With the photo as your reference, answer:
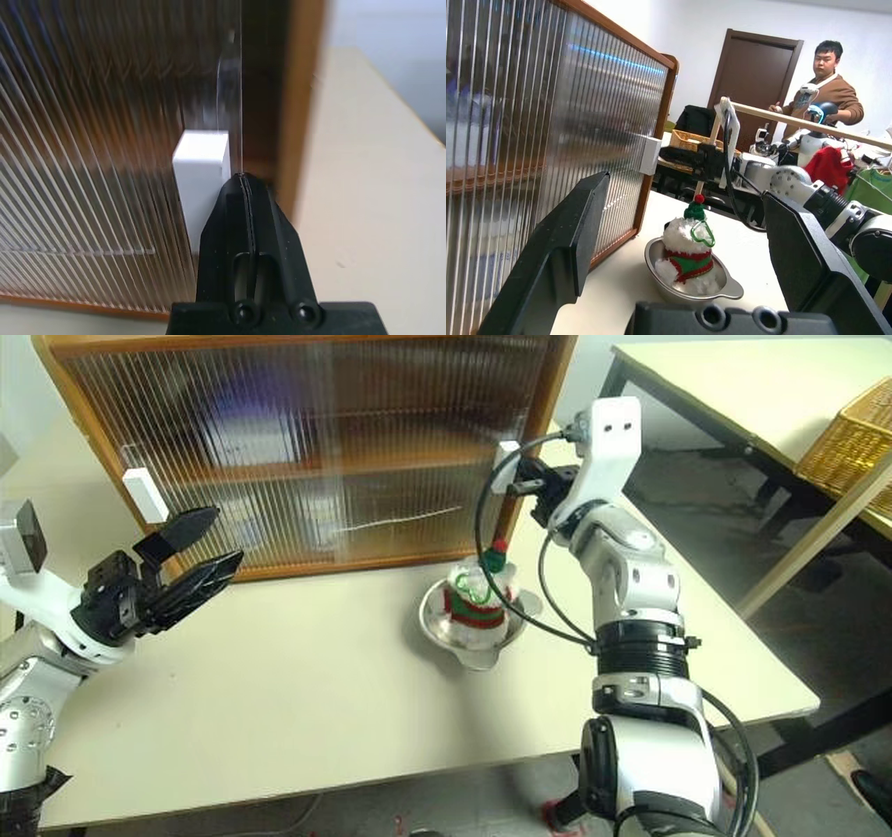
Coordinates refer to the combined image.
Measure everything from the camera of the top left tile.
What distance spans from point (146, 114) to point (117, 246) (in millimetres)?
80

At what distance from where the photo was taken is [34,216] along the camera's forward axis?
13.3 centimetres

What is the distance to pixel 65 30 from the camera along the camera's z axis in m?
0.080

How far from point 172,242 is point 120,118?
6.6cm

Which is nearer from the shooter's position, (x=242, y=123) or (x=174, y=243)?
(x=242, y=123)

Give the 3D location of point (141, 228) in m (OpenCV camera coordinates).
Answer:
(-0.037, 0.030, 0.131)

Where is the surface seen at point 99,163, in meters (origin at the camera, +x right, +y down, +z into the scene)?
(-0.048, -0.001, 0.109)

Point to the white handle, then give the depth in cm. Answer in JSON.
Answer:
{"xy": [203, 174], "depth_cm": 9.1}

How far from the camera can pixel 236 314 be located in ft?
0.190

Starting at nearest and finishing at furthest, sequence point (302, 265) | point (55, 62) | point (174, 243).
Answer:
1. point (302, 265)
2. point (55, 62)
3. point (174, 243)

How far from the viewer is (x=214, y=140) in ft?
0.307

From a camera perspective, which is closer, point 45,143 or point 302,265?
point 302,265

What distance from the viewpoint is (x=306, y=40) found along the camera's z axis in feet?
0.244

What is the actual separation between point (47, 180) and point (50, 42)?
0.060m

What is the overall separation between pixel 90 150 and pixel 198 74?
53 millimetres

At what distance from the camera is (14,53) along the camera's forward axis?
0.283 feet

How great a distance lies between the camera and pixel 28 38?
0.272ft

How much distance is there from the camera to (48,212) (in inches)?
5.11
